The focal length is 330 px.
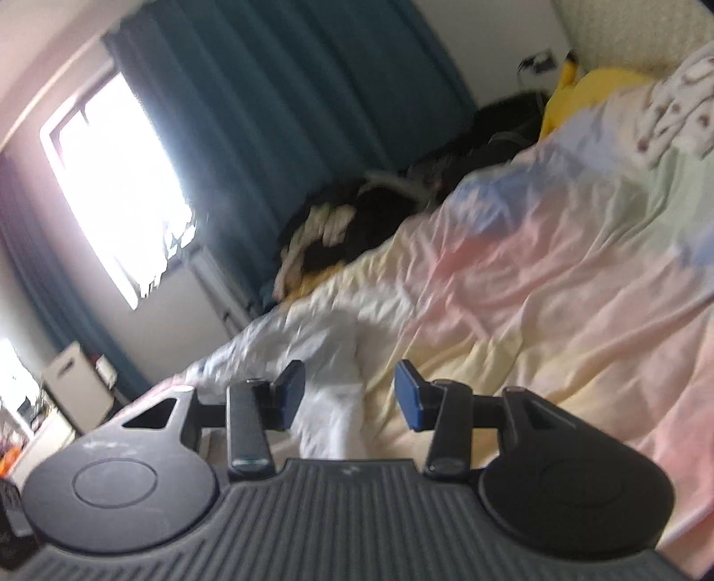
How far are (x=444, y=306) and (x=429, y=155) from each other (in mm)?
1478

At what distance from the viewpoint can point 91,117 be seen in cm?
144.1

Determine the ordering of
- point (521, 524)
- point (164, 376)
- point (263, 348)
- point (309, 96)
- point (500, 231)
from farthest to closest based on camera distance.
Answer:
point (164, 376) → point (309, 96) → point (263, 348) → point (500, 231) → point (521, 524)

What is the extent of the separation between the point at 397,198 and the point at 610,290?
3.714 ft

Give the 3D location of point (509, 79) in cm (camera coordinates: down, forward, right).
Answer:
(-103.6, 126.6, 79.8)

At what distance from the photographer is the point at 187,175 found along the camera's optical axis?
1.490m

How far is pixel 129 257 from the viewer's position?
1734 mm

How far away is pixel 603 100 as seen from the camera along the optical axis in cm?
44.5

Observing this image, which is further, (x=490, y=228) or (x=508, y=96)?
(x=508, y=96)

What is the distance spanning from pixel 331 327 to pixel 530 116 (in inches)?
52.56

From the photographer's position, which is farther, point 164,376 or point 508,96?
point 164,376

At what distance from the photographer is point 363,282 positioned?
0.650m

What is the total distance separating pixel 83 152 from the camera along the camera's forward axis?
147.8 cm

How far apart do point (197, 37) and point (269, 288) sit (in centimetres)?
146.1

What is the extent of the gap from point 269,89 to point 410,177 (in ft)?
2.824

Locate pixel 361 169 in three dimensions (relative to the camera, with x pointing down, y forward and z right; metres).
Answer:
(-0.621, 1.653, 0.068)

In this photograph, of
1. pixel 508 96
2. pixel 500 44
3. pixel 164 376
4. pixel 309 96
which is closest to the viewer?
pixel 500 44

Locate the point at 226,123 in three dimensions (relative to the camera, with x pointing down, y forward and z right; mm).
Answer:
(-850, 1482, -630)

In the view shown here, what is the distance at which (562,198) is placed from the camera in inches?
17.35

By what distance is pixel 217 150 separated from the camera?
151.0 cm

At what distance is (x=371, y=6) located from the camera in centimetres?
138.6

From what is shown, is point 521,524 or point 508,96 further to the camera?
point 508,96

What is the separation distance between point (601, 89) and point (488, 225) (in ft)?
1.517
